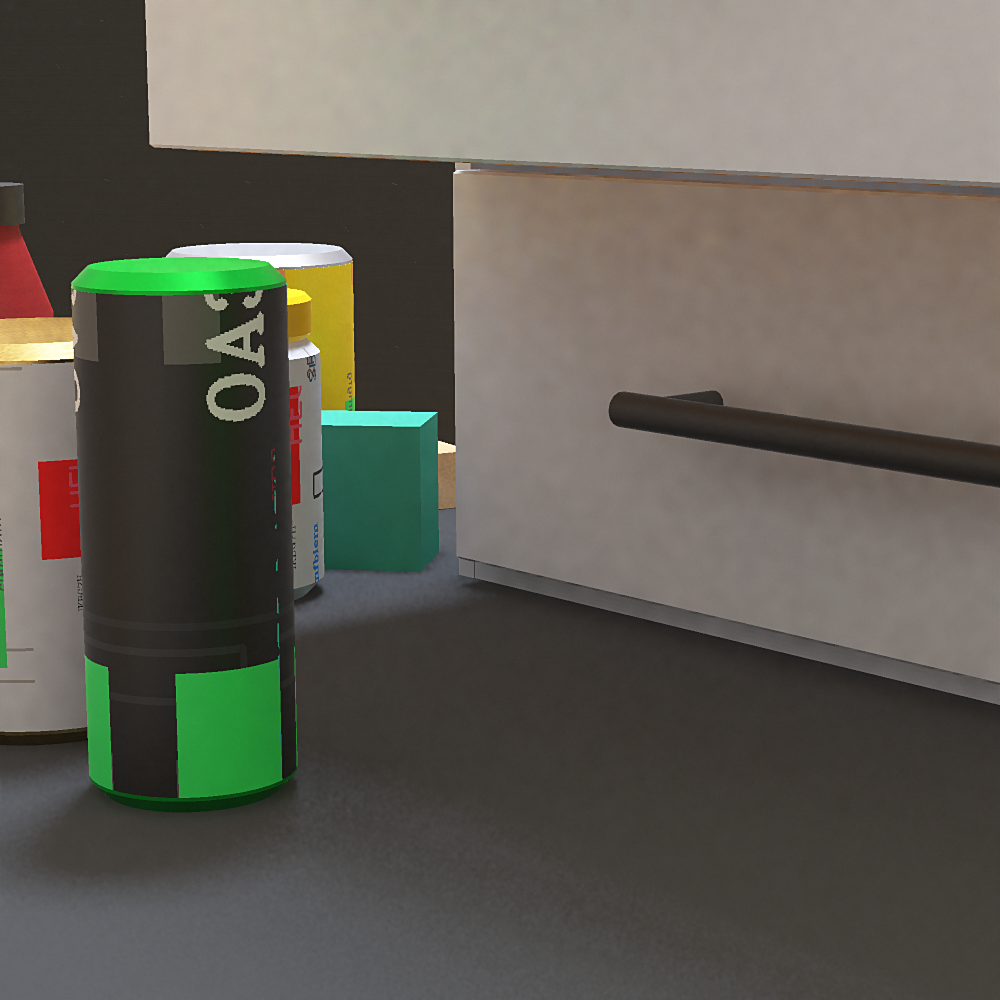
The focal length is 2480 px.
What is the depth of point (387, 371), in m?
4.668
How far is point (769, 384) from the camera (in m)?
0.748
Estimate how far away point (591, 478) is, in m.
0.814
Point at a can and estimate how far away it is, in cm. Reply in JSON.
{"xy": [186, 530], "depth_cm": 59.8}
